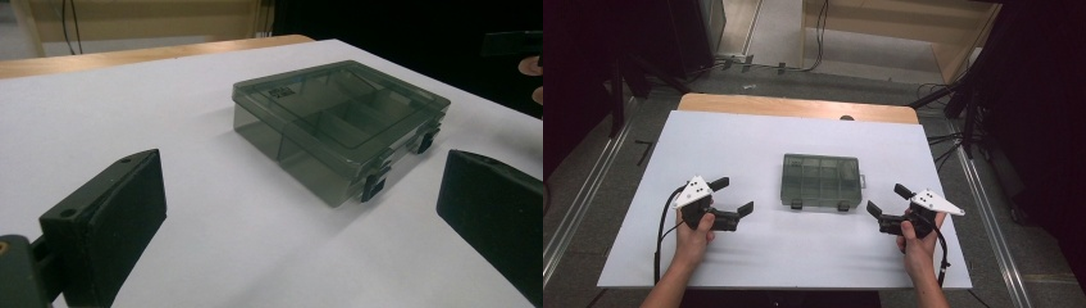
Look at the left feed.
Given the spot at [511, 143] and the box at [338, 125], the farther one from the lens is the spot at [511, 143].
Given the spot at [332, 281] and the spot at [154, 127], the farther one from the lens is the spot at [154, 127].
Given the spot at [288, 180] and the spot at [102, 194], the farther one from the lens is the spot at [288, 180].
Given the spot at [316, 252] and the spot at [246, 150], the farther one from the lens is the spot at [246, 150].
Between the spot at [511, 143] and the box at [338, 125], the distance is 11.4 inches.
